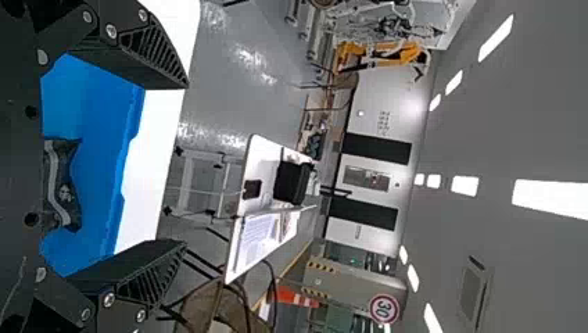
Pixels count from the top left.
Distance of the round red-rimmed sign located at (383, 308) from the lens, in centimeters?

455 centimeters.

The surface at (540, 282) and the orange-and-white cone located at (297, 296): how much farther off is the second one, in centimeters?

211 centimeters.

nearer the camera? the surface at (402, 296) or the surface at (474, 317)

The surface at (474, 317).

Depth to the surface at (386, 269), please. Report lengths in centimeters.

874 centimeters.

How far away from the viewer does the surface at (549, 27) sit, in centimeters?

316 centimeters.

How far back from the lens is the surface at (255, 68), in centimeters?

276 centimeters.

the depth at the surface at (49, 95), in centimeters?

36 centimeters.

distance from the round red-rimmed sign located at (383, 308) to the surface at (402, 296), in centimeters?

293 centimeters.

